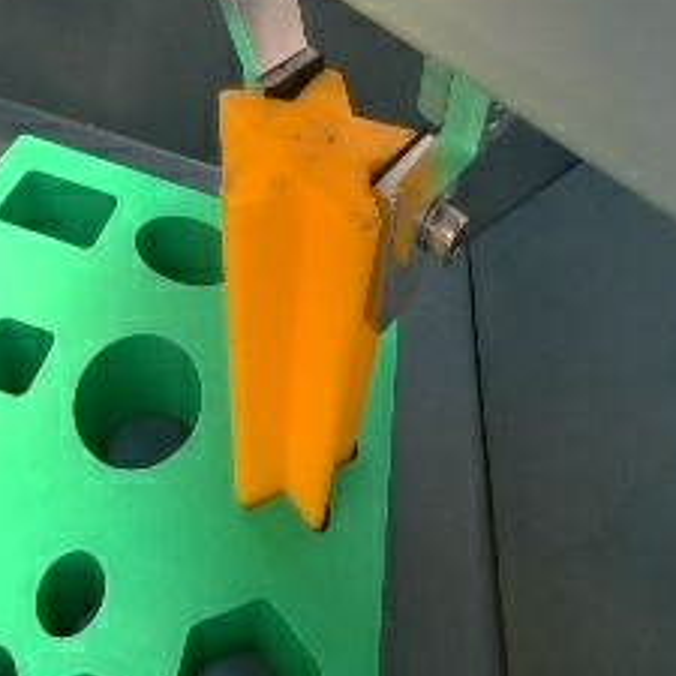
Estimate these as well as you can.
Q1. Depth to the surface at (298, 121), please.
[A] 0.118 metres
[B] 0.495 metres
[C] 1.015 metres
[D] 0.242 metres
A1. [A]

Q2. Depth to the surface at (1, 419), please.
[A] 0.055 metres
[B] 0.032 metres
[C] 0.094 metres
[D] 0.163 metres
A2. [D]

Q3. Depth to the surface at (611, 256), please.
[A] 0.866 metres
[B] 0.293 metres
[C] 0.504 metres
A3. [B]

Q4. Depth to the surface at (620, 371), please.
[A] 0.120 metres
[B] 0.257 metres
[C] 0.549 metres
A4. [B]

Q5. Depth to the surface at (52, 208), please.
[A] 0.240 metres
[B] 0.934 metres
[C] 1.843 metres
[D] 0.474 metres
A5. [A]

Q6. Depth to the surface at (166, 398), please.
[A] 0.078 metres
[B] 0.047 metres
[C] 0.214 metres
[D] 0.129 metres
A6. [C]

